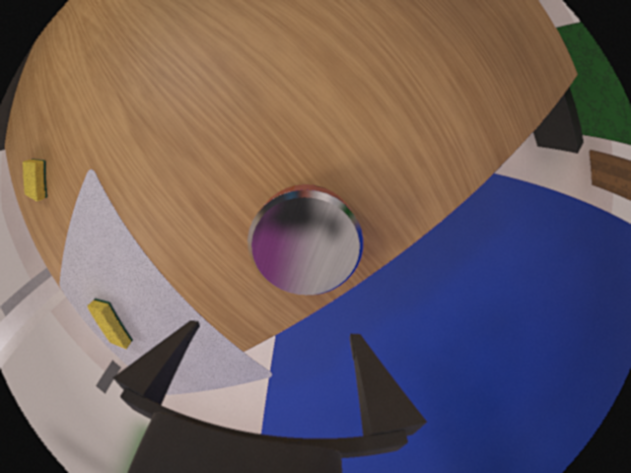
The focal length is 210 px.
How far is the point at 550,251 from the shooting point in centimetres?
27.0

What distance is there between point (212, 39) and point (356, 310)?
71.8 centimetres

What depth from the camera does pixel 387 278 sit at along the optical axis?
669 millimetres

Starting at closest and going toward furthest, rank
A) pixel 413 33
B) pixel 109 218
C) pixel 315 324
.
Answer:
pixel 413 33 < pixel 109 218 < pixel 315 324

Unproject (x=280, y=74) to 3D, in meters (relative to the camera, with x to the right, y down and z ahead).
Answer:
(-0.027, -0.126, 0.130)

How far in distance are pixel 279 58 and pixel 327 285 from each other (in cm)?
18.5

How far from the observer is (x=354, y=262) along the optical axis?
15.3 centimetres

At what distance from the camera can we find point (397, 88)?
0.441 ft

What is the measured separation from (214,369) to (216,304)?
153mm

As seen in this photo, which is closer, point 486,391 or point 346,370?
point 486,391

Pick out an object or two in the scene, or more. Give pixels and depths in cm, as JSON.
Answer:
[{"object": "can", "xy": [306, 240], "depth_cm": 14.6}, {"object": "sponge", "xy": [109, 322], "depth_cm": 20.6}]

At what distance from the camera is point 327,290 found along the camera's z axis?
16.2cm

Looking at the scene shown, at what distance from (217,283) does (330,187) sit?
0.15m

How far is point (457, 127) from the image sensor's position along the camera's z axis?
0.475ft

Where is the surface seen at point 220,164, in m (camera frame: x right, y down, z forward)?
(-0.078, -0.060, 0.156)

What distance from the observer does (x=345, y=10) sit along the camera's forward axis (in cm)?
10.5

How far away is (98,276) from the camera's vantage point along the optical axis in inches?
7.86
